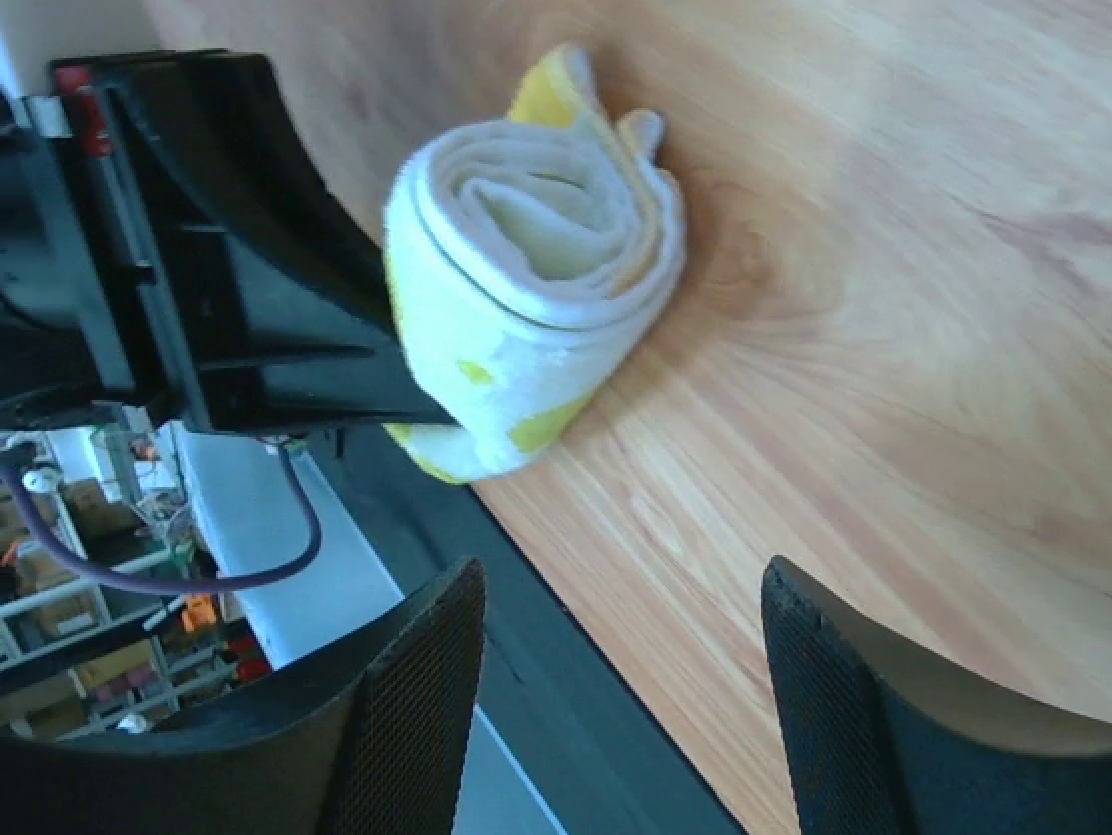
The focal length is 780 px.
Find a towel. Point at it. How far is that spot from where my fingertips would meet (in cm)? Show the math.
Where the fingertips would meet: pixel (624, 582), depth ≈ 14.9 cm
Towel: pixel (534, 220), depth ≈ 16.5 cm
Ahead = object depth − fingertip depth = 16.5 − 14.9 = 1.6 cm
Right of the fingertips ≈ -2.0 cm
Down from the fingertips ≈ -7.5 cm
Distance = √(ahead² + right² + down²) = √(1.6² + (-2.0)² + (-7.5)²) = 7.9 cm
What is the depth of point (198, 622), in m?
4.352
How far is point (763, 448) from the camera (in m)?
0.192
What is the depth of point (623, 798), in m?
0.304
